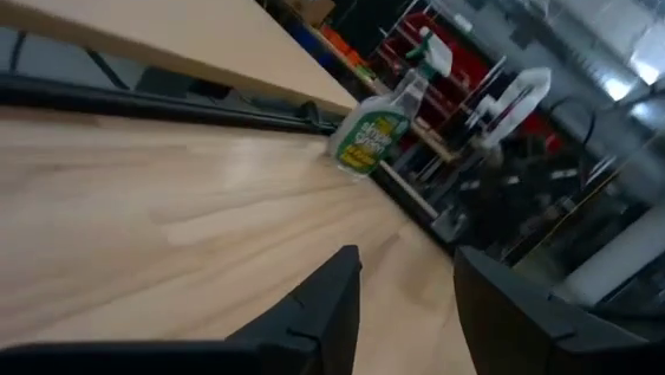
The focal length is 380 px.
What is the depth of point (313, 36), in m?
2.971
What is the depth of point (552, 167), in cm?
55.8
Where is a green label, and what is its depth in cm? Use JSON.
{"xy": [379, 128], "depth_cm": 68.7}
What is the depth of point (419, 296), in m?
0.540
